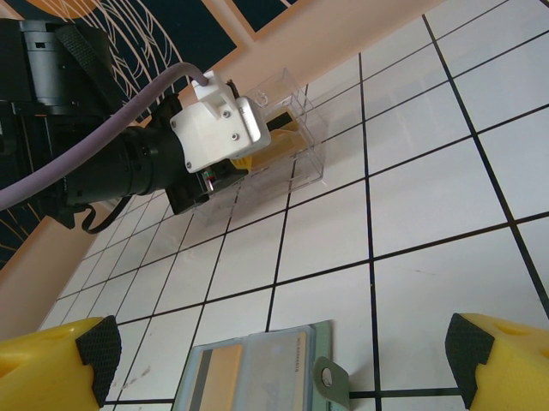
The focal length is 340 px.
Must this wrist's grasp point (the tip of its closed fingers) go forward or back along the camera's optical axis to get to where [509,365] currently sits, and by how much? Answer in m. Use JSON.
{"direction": "back", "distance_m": 0.024}

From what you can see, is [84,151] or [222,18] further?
[222,18]

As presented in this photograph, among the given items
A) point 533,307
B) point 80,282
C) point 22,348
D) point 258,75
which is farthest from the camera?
point 80,282

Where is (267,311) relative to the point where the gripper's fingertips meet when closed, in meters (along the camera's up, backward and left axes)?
(-0.059, -0.218, 0.009)

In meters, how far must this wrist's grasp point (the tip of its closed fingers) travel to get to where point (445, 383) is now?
0.149

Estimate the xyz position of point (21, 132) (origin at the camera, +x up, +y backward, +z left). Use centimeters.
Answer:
(5.1, -22.1, 16.7)

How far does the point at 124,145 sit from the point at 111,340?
0.213 meters

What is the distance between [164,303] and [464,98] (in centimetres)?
41.0

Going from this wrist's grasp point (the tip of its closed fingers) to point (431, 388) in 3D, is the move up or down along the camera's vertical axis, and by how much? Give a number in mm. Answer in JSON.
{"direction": "down", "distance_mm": 68}

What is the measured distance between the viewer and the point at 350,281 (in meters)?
0.274

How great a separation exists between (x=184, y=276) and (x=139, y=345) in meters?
0.097

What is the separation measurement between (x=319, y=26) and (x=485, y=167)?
40.3 centimetres

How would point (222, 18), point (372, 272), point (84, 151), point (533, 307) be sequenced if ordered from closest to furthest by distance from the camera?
point (84, 151) → point (533, 307) → point (372, 272) → point (222, 18)

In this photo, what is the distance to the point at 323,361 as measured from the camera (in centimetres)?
19.8

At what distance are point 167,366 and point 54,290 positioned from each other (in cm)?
55.8

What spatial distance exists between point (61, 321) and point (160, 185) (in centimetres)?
48.6

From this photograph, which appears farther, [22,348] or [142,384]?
[142,384]

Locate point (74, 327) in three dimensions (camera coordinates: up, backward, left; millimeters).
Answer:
(-29, -83, 49)

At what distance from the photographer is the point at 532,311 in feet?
0.606

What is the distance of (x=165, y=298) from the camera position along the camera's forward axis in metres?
0.436

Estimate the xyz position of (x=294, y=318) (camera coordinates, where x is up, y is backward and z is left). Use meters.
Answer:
(-0.093, -0.286, -0.017)

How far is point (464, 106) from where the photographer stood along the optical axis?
1.039ft

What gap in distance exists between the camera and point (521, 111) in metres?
0.273

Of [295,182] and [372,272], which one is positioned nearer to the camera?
[372,272]

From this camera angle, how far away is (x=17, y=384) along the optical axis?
60mm

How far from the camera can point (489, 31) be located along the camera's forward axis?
36.3 cm

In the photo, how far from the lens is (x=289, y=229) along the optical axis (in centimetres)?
36.6
